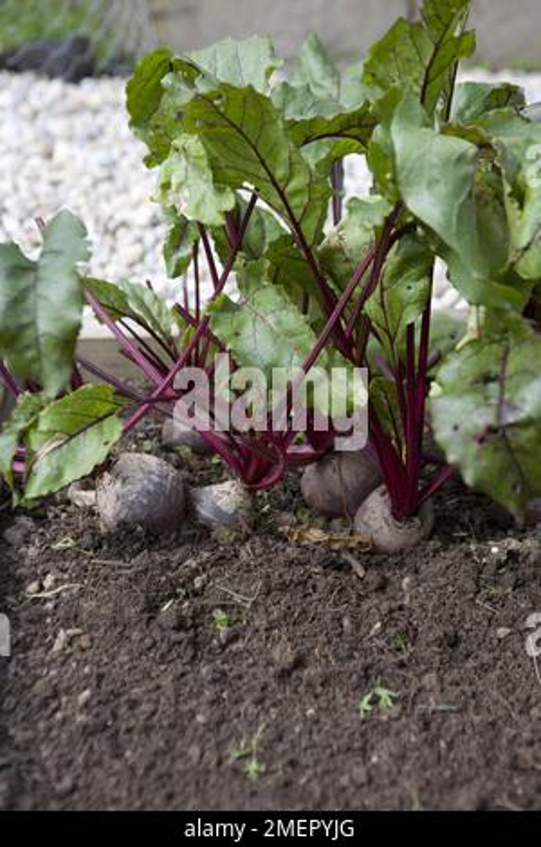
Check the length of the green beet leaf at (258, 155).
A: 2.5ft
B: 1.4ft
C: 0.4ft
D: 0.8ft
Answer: C
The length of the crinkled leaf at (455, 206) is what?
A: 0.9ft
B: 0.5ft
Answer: B
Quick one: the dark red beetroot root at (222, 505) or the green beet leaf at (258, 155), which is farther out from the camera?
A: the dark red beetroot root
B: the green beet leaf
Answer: A
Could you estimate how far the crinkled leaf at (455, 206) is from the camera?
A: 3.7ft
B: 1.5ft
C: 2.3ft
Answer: A
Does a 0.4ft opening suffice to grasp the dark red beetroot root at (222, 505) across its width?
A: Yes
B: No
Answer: A
